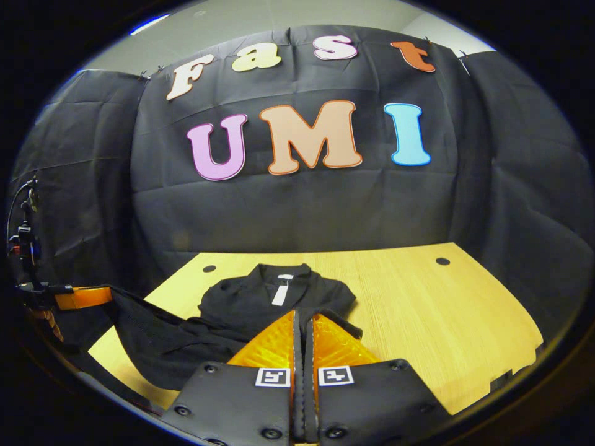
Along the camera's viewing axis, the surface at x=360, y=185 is 71 centimeters out.
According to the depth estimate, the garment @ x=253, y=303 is 45 centimeters from the camera.
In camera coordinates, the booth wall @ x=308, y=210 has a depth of 77 centimeters.
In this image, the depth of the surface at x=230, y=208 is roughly 81 centimeters.
